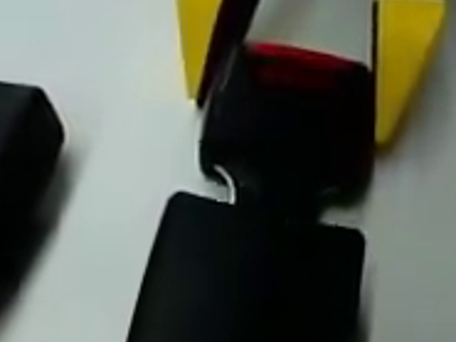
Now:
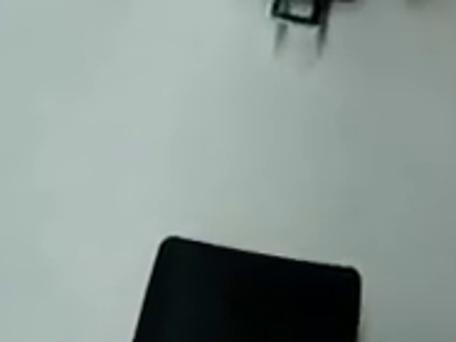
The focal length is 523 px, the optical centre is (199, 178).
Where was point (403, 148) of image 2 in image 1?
hidden
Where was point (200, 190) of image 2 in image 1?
[16, 45]
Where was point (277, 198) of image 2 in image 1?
[73, 49]
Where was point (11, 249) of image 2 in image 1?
out of view
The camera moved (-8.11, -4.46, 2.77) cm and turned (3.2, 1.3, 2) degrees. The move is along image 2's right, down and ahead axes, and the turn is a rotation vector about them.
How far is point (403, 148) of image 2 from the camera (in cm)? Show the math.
In image 1: hidden, so can't triangulate
Estimated depth ≈ 18.3 cm
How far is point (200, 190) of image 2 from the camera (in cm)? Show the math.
In image 1: (16, 45)
Lens distortion: too large to triangulate
Estimated depth ≈ 17.2 cm
